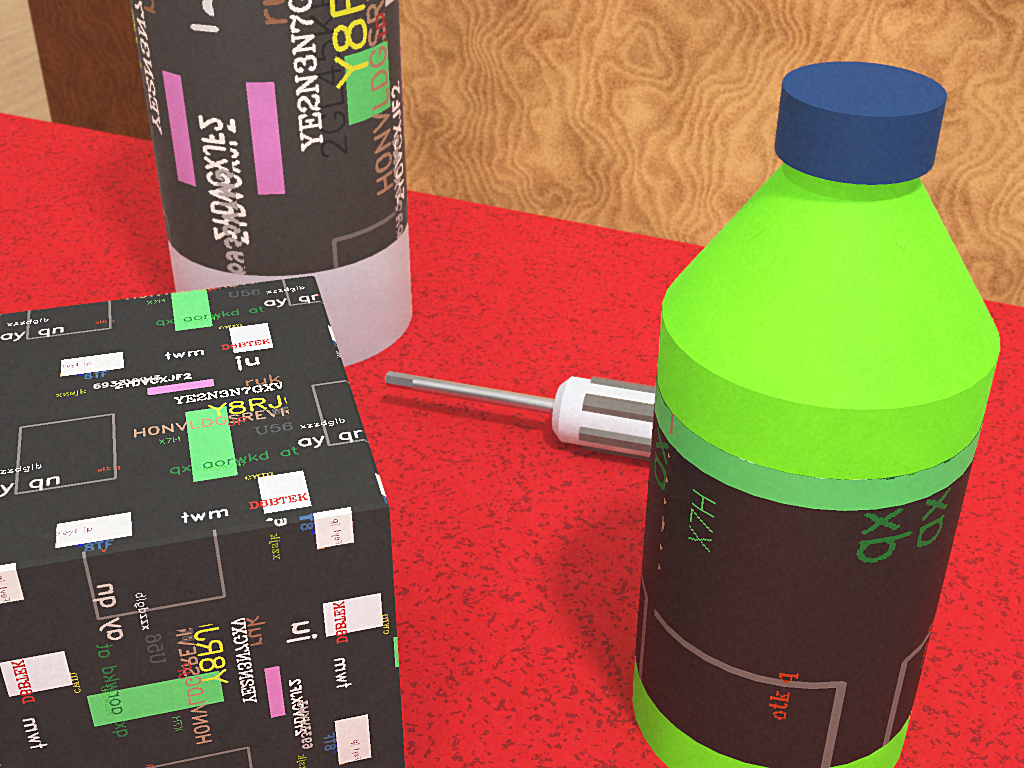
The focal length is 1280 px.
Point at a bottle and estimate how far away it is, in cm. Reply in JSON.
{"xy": [811, 443], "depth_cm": 24.2}
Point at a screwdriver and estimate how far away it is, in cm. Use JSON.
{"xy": [573, 409], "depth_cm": 40.8}
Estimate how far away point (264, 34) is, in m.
0.391
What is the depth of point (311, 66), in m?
0.401
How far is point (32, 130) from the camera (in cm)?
65.4
